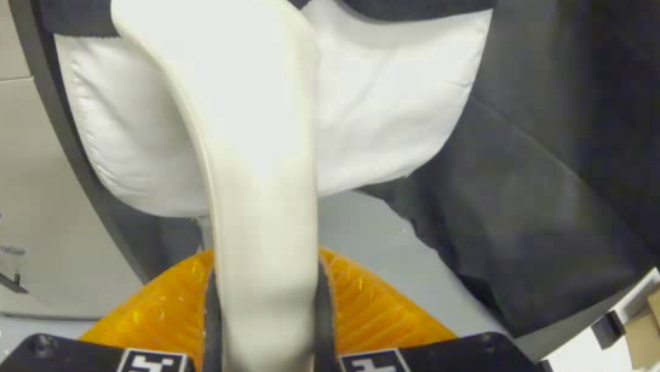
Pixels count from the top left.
[INFO] the surface at x=383, y=291 vs the white padded form located at x=396, y=102 farther: the white padded form located at x=396, y=102
[INFO] the surface at x=592, y=148 vs the surface at x=55, y=272 farther: the surface at x=592, y=148
[INFO] the surface at x=420, y=236 vs the surface at x=141, y=69 farther: the surface at x=420, y=236
